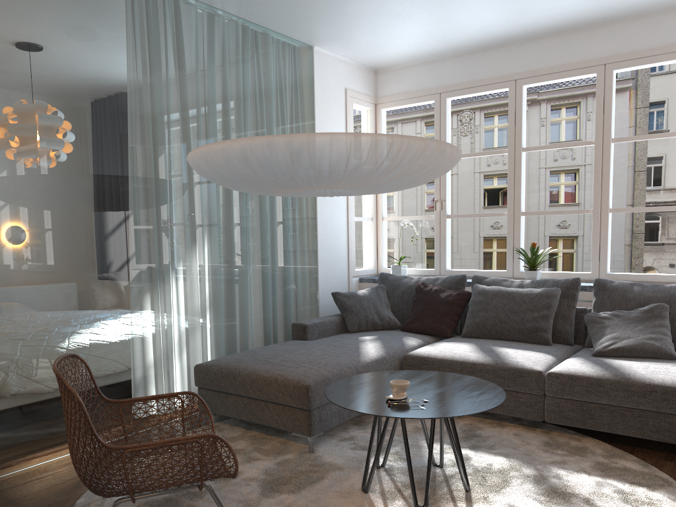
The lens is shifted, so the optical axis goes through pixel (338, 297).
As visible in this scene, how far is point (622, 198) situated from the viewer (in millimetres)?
53747

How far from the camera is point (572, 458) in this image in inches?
122

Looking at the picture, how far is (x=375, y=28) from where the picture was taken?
14.7 ft

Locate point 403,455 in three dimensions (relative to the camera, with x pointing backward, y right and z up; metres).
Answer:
(-3.19, 0.36, -0.86)

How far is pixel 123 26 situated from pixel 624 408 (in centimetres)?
360

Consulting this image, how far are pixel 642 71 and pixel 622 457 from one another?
58746mm

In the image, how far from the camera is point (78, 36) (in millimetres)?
3241

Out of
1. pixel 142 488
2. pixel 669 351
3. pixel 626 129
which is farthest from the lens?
pixel 626 129

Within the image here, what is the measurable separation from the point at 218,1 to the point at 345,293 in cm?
233

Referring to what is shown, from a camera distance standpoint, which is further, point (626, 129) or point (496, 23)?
point (626, 129)

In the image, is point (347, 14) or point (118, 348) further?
point (347, 14)

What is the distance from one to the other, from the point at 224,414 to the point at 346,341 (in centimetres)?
106

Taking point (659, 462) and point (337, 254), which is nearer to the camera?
point (659, 462)

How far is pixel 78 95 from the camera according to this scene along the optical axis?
3256 millimetres

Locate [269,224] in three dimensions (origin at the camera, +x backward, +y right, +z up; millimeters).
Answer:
(-4551, -533, 566)

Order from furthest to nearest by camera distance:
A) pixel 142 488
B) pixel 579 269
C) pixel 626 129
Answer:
pixel 579 269 > pixel 626 129 > pixel 142 488

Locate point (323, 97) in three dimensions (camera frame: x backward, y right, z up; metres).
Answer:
(-5.01, -0.13, 1.72)

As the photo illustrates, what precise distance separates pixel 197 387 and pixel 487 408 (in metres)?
2.26

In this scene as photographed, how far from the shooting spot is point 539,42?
4710 millimetres

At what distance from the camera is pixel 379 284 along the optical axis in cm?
511

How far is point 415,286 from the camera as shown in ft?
15.9

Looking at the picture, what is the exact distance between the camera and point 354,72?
5.36 m

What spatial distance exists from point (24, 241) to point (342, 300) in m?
2.44
